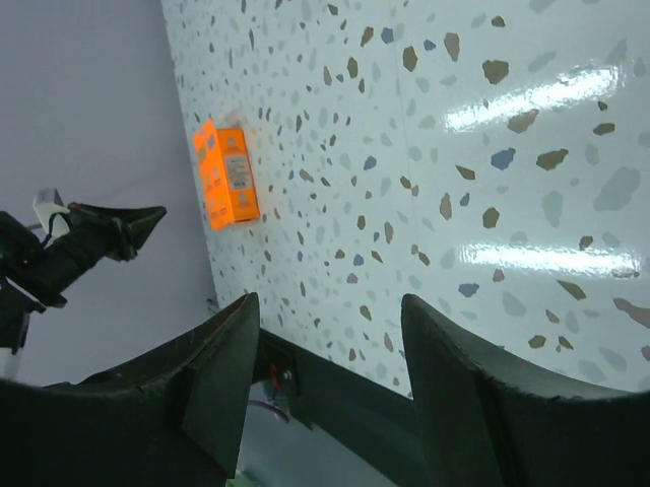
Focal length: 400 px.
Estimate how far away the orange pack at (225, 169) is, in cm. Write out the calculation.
Physical size: about 13.3 cm
Edges: (217, 128), (235, 221)
Size in pixels = sqrt((235 - 217)^2 + (221 - 128)^2) = 95 px
Depth = focal length * physical size / size in pixels = 400 * 13.3 / 95 = 56.0 cm
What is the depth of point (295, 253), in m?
0.53
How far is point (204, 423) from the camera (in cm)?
8.3
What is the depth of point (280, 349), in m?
0.61
